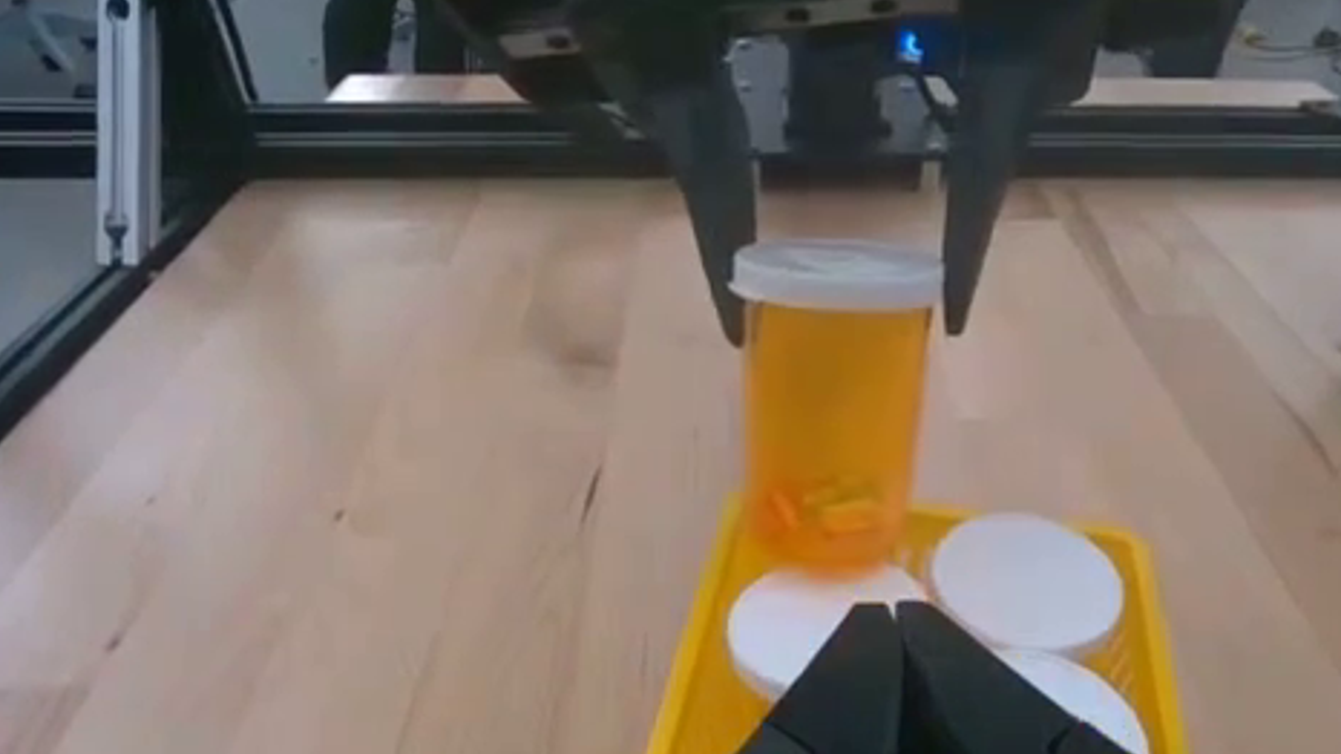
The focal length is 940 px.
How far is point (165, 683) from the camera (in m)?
0.270
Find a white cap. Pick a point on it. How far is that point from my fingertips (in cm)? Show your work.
Where the fingertips would meet: at (901, 666), depth: about 10.9 cm
White cap: at (812, 274), depth: about 18.7 cm
Ahead = object depth - fingertip depth = 18.7 - 10.9 = 7.8 cm
Right of the fingertips: about -1.0 cm
Down from the fingertips: about -6.5 cm
Distance = sqrt(ahead^2 + right^2 + down^2) = sqrt(7.8^2 + (-1.0)^2 + (-6.5)^2) = 10.2 cm
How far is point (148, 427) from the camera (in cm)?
36.1
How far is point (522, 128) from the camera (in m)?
0.555
